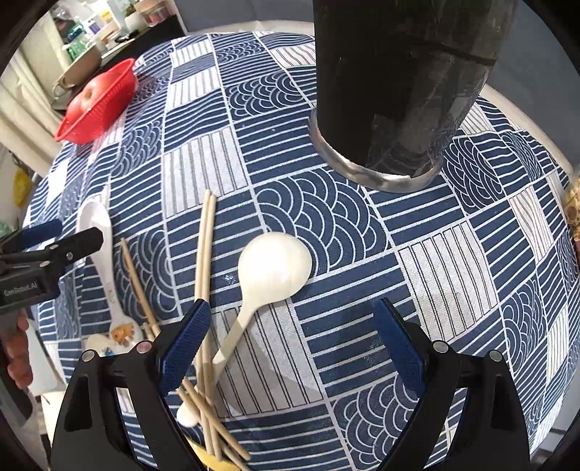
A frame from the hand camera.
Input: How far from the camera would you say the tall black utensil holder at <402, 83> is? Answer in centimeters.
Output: 7.0cm
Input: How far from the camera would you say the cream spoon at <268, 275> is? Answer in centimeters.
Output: 12.4cm
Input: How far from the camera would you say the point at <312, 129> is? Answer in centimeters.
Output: 16.3cm
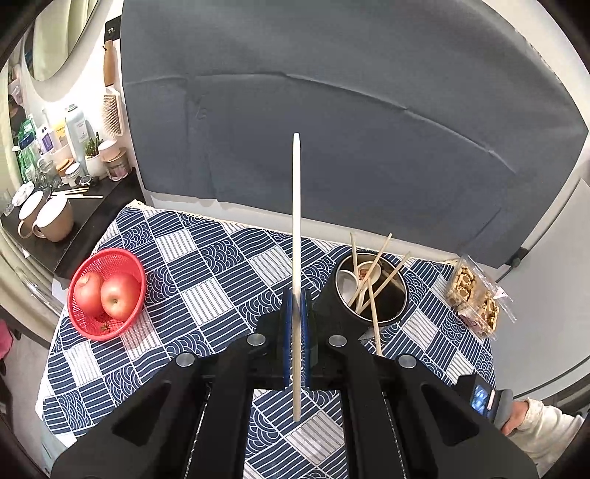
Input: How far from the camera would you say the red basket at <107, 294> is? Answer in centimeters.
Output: 25.9cm
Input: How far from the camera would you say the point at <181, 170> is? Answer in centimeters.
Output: 47.4cm
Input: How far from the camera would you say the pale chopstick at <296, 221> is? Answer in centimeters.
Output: 13.9cm
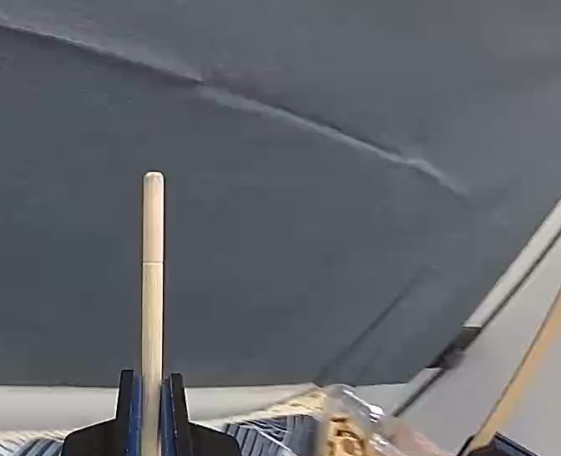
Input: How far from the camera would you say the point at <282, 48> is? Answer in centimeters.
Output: 30.8cm
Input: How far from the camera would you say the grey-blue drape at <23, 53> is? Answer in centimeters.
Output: 23.0cm
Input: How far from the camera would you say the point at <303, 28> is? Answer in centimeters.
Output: 30.7cm
